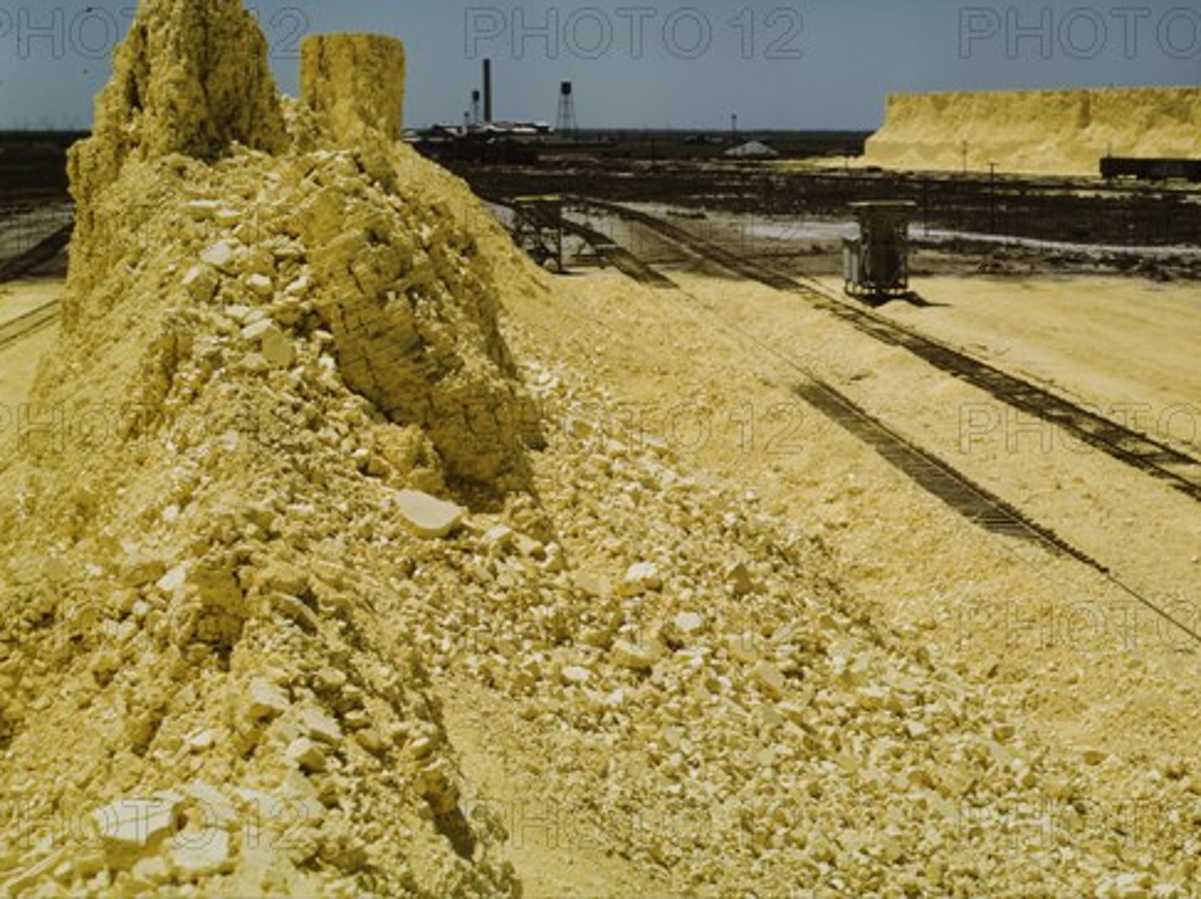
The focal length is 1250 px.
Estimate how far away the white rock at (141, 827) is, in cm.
424.4
